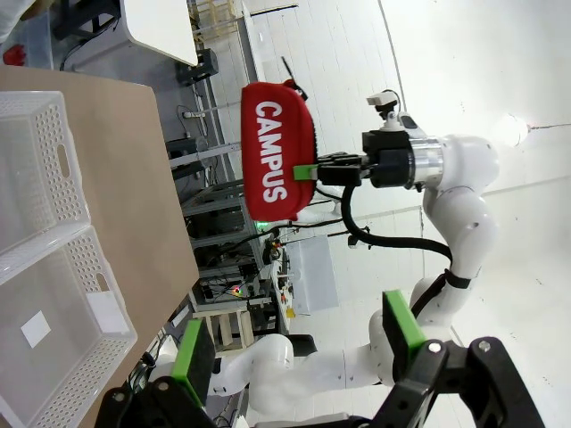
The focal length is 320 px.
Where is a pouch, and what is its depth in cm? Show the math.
Position in the image: (279, 150)
Opposite edges: (275, 84), (282, 219)
Span in the image = √((282 - 275)² + (219 - 84)²) = 135 px
Real span ≈ 20.2 cm
Depth = focal length · real span / span in the image = 320 · 20.2 / 135 = 47.9 cm
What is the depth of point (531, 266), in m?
3.920
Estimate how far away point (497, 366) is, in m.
0.081
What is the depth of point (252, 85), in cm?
42.3
